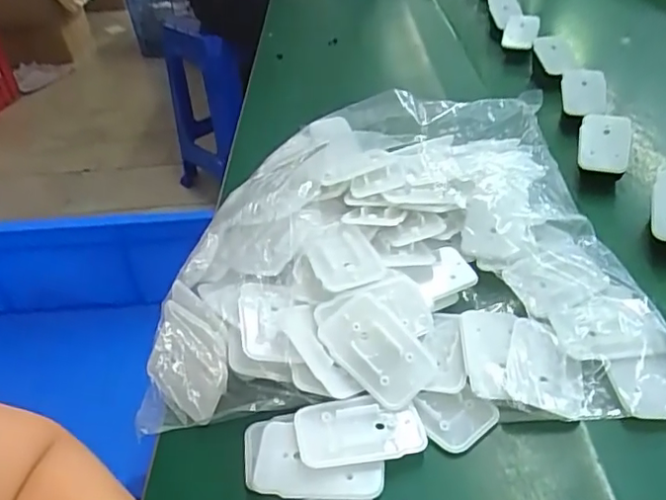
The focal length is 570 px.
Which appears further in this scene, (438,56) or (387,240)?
(438,56)

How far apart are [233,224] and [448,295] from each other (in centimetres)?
15.4

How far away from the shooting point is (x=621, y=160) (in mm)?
475

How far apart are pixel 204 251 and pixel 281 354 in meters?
0.098

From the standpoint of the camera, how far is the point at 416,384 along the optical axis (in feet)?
1.084

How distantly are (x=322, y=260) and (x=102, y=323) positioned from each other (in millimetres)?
533

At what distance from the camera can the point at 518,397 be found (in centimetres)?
31.2

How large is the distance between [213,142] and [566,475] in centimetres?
156.7

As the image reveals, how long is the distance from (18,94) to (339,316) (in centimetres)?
205.9

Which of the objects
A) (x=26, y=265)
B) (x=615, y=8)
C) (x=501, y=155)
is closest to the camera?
(x=501, y=155)

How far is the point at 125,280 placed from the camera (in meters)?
0.773

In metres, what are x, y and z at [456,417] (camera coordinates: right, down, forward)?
(0.070, 0.096, 0.322)

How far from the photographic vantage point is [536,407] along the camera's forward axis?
0.311 meters

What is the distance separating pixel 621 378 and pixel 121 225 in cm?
59.7

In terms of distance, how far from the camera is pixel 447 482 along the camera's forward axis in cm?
29.6

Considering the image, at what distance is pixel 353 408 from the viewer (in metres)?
0.326

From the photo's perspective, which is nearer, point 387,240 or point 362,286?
point 362,286

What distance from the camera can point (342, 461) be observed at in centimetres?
30.1

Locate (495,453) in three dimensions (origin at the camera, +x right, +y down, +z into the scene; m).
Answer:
(0.089, 0.111, 0.306)

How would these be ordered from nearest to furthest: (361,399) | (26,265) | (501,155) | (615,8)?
(361,399) → (501,155) → (26,265) → (615,8)

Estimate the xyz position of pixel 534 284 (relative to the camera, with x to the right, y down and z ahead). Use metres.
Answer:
(0.129, 0.022, 0.362)

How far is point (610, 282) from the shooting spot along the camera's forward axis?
361mm
